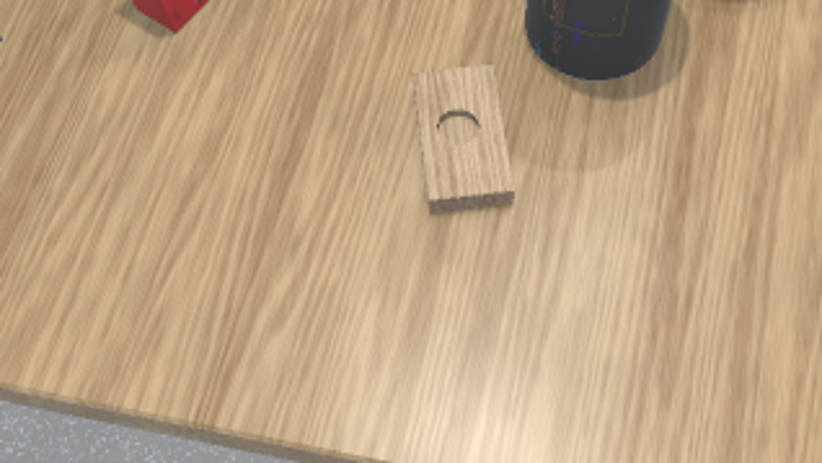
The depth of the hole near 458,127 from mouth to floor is 0.005 metres.
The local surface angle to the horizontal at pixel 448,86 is 0°.
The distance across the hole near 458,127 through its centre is 0.019 metres.
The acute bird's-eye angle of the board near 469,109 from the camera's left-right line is 84°.
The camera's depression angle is 63°.
